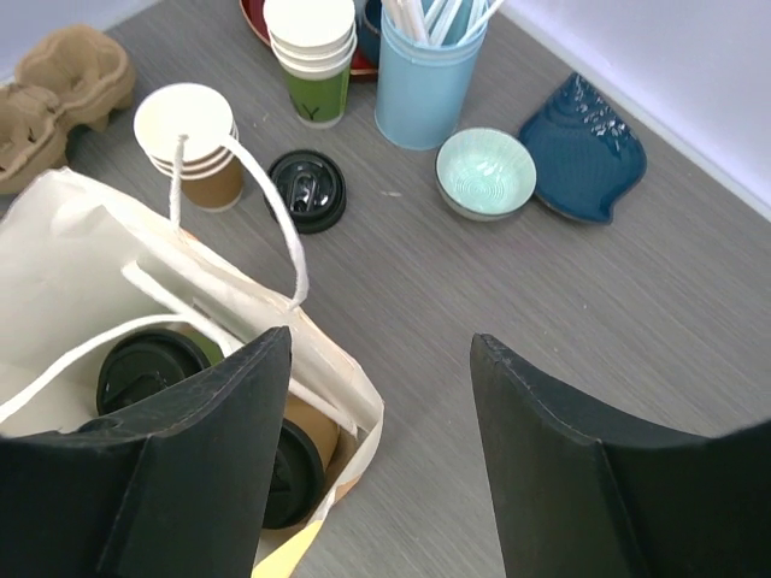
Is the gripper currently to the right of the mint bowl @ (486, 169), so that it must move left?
Nope

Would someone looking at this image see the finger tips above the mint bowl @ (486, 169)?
Nope

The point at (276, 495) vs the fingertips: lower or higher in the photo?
Lower

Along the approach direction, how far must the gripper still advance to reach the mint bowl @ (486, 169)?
37.4 cm

